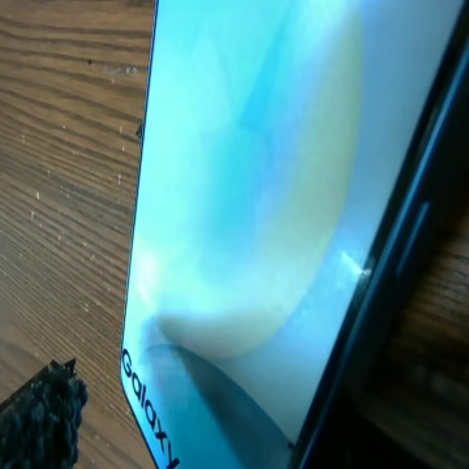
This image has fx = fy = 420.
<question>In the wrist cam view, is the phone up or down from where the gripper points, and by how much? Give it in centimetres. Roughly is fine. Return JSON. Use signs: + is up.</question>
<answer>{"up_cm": 6}</answer>
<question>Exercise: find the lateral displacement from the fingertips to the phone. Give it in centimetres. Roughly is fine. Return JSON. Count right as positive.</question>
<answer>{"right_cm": 2}</answer>
